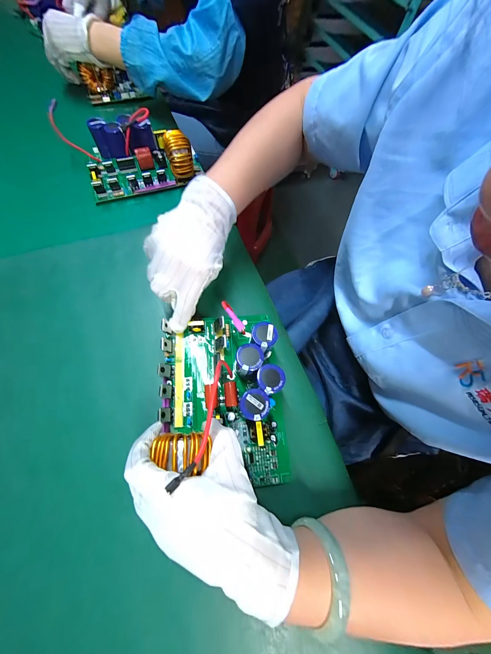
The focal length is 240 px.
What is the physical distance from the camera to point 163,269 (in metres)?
0.260

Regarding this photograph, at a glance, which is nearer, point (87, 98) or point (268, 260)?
point (87, 98)

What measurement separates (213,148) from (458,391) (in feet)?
2.662

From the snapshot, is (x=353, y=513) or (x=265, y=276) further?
(x=265, y=276)

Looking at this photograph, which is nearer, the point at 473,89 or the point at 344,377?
the point at 473,89

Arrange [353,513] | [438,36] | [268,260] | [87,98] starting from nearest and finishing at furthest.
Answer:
[438,36] < [353,513] < [87,98] < [268,260]

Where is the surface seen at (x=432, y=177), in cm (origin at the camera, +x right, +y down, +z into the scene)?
(16.7, -13.3, 21.1)

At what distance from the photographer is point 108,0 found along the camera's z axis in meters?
0.542

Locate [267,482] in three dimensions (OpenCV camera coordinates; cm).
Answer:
(2.4, 16.8, 25.5)

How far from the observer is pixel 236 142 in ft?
0.947

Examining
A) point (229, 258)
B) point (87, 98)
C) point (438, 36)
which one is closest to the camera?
point (438, 36)

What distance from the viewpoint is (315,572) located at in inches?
7.31

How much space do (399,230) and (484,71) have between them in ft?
0.372

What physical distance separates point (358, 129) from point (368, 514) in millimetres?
395

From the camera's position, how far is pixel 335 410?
350 mm

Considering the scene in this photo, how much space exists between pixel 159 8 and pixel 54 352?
0.948 metres

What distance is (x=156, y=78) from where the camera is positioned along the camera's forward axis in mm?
419

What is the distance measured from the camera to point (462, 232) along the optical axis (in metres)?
0.180

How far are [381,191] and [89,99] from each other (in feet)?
2.078

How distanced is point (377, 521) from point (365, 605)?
0.068 m

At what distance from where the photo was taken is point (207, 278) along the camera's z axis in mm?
272

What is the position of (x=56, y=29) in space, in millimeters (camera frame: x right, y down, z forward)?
(-335, -527, 420)

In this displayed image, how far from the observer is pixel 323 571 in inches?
7.30
